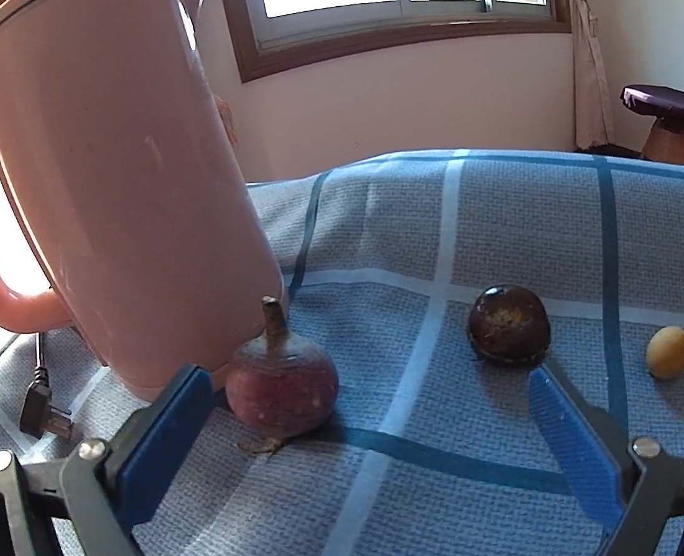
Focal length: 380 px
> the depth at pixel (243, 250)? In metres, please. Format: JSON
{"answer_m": 0.211}
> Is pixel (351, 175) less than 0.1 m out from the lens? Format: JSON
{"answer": false}
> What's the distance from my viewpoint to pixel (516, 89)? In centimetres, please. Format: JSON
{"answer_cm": 142.5}
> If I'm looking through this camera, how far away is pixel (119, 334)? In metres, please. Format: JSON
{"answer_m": 0.178}
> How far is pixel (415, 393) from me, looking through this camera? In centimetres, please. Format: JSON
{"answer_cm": 17.1}
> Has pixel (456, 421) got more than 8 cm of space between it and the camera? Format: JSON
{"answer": true}
